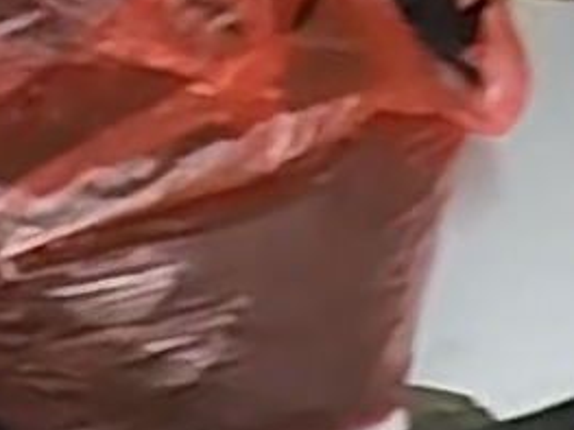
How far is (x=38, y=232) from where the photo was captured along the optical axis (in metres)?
0.607

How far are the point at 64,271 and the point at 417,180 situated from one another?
15.4 centimetres

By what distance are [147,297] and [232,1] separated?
142mm

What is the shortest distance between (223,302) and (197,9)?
13.5 centimetres

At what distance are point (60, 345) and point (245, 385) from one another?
0.240 feet

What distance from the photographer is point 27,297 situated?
60.9 centimetres

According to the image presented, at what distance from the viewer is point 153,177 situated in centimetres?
61.4

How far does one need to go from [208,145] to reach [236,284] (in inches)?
2.14

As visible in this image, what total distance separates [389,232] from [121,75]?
0.128 metres

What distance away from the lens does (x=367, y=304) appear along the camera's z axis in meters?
0.657

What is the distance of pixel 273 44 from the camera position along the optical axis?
66.8 centimetres

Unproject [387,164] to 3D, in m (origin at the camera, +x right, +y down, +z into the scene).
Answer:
(0.040, -0.020, 0.656)

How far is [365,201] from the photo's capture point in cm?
65.2

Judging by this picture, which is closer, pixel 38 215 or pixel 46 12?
pixel 38 215

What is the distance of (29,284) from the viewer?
60.7 cm

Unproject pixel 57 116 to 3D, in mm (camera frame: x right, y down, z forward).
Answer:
(-91, -39, 644)

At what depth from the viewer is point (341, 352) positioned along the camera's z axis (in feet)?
2.131

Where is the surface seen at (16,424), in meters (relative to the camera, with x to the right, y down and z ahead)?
(-0.107, 0.083, 0.636)

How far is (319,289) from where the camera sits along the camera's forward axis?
0.642m
